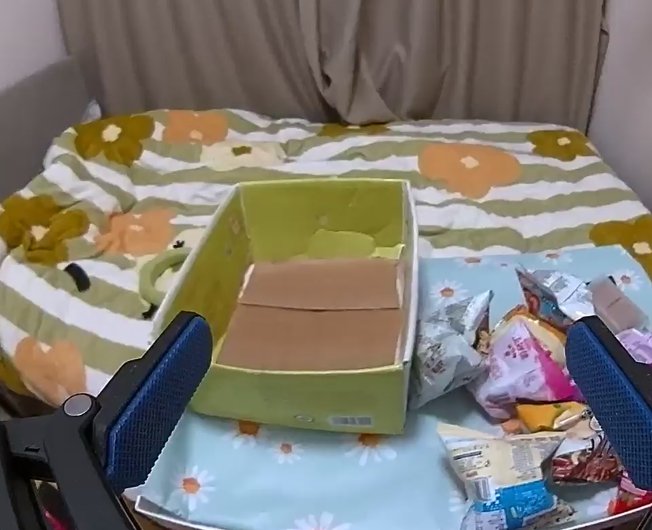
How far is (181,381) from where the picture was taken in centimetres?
10.4

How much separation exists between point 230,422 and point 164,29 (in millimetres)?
1462

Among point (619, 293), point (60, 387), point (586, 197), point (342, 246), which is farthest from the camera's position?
point (586, 197)

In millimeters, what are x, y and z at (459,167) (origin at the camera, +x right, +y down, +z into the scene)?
(371, -269, 1110)

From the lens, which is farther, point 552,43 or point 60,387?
point 552,43

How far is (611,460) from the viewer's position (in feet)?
0.99

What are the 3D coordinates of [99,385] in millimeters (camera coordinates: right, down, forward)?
(-468, 260, 746)

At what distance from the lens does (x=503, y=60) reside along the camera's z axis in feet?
4.40

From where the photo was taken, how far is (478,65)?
139.3 cm

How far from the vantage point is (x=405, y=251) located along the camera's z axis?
0.55 meters

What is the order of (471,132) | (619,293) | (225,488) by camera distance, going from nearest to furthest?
(225,488)
(619,293)
(471,132)

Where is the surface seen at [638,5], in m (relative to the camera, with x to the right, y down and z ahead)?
(1.010, -0.824, 0.889)

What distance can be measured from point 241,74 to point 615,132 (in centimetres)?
144.0

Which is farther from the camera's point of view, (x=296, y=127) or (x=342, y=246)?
(x=296, y=127)

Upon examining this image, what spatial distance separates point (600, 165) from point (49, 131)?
1.87 metres

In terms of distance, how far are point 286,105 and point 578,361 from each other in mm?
1593

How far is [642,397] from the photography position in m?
0.07

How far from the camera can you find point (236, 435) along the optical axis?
0.43 meters

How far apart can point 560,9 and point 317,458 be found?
1596mm

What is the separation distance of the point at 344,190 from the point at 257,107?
3.809 ft

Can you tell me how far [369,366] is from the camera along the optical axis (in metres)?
0.47

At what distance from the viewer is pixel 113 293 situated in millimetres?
878

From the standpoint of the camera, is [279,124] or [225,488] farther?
[279,124]
